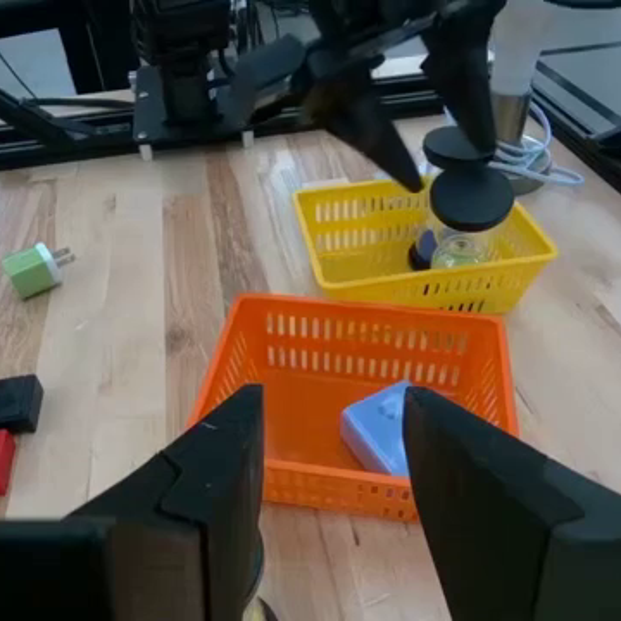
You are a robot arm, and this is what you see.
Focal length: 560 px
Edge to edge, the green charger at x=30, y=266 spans 3 cm.
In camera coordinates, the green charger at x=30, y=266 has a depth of 42 cm.
